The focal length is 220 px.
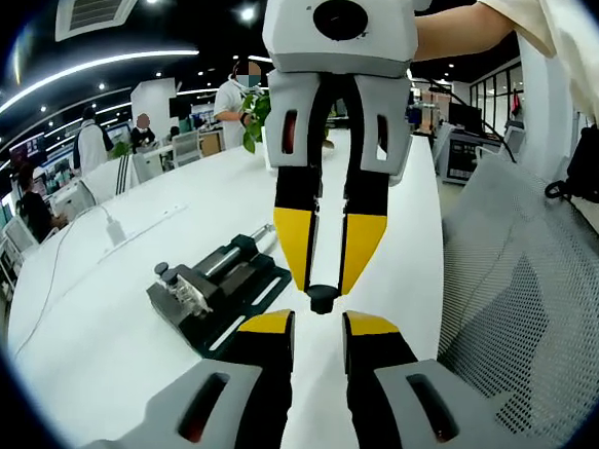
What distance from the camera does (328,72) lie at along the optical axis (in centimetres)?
10.0

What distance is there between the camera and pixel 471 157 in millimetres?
1967

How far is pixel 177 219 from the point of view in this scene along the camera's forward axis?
1.493 feet

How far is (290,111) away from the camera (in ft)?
0.36

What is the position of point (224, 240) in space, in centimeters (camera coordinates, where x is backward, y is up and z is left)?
(-36.0, -2.8, 13.0)

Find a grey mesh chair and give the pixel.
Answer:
(522, 288)

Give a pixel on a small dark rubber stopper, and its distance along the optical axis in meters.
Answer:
(323, 298), 0.111 meters

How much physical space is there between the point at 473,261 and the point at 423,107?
17.612 ft

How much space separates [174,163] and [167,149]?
0.26 meters

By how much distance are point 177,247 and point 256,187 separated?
0.30 metres

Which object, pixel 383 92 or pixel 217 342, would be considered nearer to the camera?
pixel 383 92

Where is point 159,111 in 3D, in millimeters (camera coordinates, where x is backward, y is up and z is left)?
(-3953, 2690, 3448)

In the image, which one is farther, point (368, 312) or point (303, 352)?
point (368, 312)

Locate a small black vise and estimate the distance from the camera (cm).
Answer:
(221, 290), 20.5 cm

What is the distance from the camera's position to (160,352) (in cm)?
16.8

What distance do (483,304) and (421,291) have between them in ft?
0.26

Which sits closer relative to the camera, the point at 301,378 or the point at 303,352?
the point at 301,378

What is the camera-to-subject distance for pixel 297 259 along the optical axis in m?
0.11

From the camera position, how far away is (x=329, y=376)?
15.2cm

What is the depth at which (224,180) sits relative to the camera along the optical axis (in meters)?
0.69
